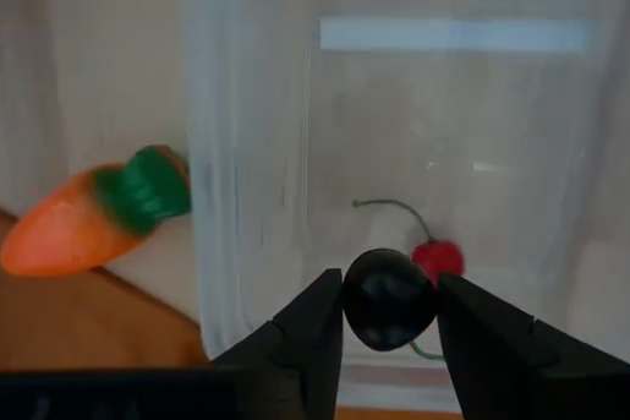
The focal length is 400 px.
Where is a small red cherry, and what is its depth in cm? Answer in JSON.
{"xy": [437, 255], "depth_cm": 17.7}
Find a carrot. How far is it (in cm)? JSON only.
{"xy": [94, 219], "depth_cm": 15.4}
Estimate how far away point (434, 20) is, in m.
0.166
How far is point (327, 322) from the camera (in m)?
0.077
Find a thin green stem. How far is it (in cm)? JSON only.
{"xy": [357, 203], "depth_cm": 18.7}
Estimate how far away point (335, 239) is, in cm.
19.2
